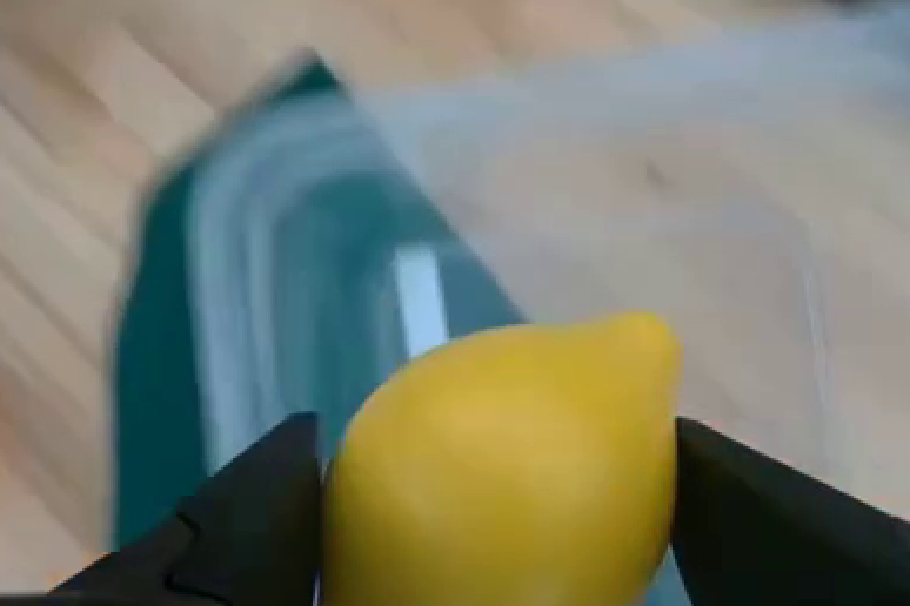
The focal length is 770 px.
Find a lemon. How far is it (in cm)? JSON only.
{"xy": [497, 517], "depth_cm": 8.3}
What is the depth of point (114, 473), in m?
0.23
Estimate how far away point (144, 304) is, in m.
0.23
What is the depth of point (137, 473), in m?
0.23
